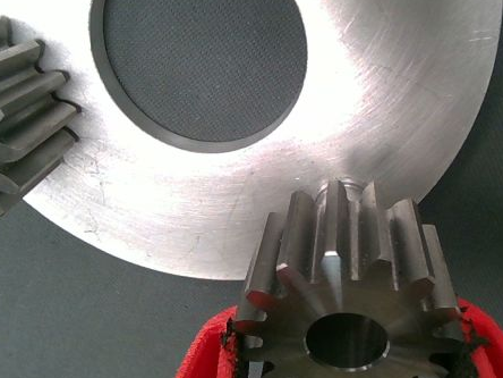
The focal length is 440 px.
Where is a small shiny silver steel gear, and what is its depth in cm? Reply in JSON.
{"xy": [348, 308], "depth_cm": 7.6}
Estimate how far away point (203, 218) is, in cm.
12.1
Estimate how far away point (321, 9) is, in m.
0.095
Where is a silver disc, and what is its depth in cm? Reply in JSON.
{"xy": [401, 7], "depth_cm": 9.4}
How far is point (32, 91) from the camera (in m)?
0.090
